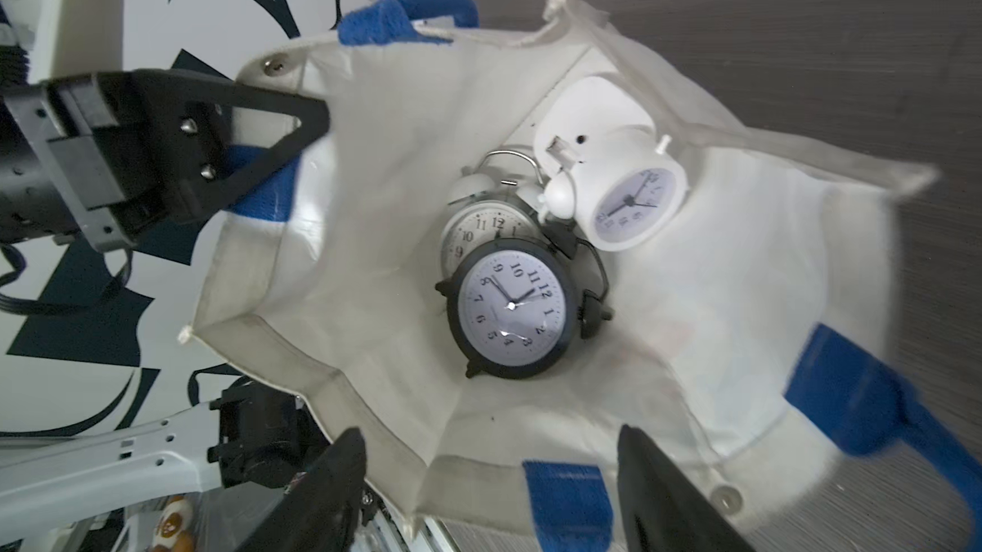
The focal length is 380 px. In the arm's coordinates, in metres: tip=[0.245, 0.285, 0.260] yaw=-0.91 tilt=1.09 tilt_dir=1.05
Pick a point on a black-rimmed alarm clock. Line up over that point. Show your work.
Black-rimmed alarm clock: pixel (512, 305)
Spot straight below the gripper: (705, 448)
Offset right in the picture ≈ -0.094 m
Offset up in the picture ≈ 0.088 m
Picture right, in the arm's axes = (cos(yaw), sin(yaw)) = (cos(-0.91), sin(-0.91)) = (0.614, -0.790)
Picture up, in the arm's axes = (-sin(yaw), cos(yaw)) = (0.790, 0.614)
Move = offset right × picture right + offset up × picture up = -0.094 × (0.614, -0.790) + 0.088 × (0.790, 0.614) = (0.012, 0.128) m
Goal = tip + move = (0.245, 0.285) + (0.012, 0.128) = (0.257, 0.413) m
Distance to move = √(0.012² + 0.128²) = 0.129 m
Lined up already (within 0.02 m)? 0.129 ≥ 0.02, so no
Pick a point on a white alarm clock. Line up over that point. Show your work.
White alarm clock: pixel (630, 196)
Spot straight below the gripper: (705, 448)
Offset right in the picture ≈ 0.010 m, ignoring height (the point only appears left of the landing spot because of the viewpoint)
Offset up in the picture ≈ 0.132 m
Picture right, in the arm's axes = (cos(yaw), sin(yaw)) = (cos(-0.91), sin(-0.91)) = (0.614, -0.790)
Picture up, in the arm's axes = (-sin(yaw), cos(yaw)) = (0.790, 0.614)
Move = offset right × picture right + offset up × picture up = 0.010 × (0.614, -0.790) + 0.132 × (0.790, 0.614) = (0.110, 0.073) m
Goal = tip + move = (0.245, 0.285) + (0.110, 0.073) = (0.355, 0.358) m
Distance to move = √(0.110² + 0.073²) = 0.132 m
Lined up already (within 0.02 m)? 0.132 ≥ 0.02, so no
